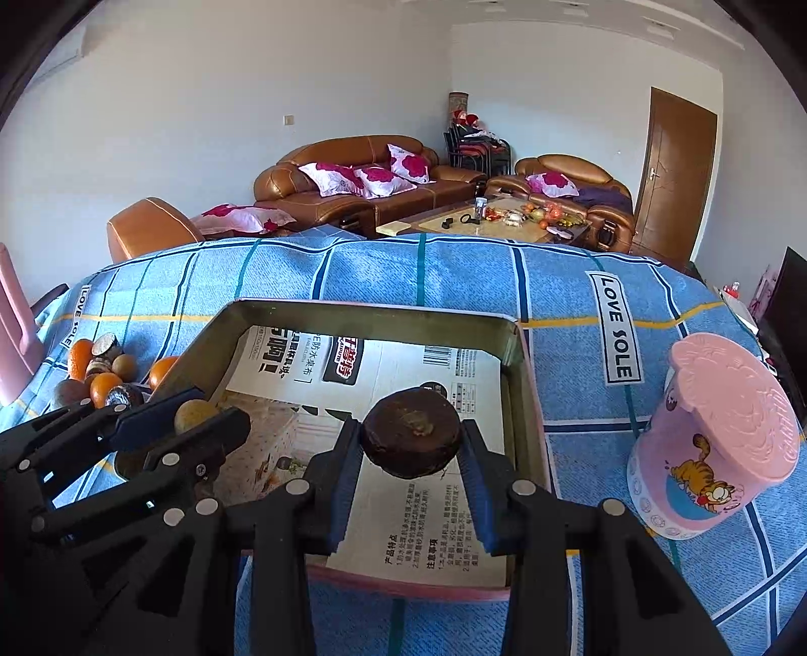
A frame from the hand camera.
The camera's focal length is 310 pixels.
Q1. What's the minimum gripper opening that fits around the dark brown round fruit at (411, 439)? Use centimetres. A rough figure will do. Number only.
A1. 4

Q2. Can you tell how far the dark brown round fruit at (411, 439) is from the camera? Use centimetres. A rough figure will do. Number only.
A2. 10

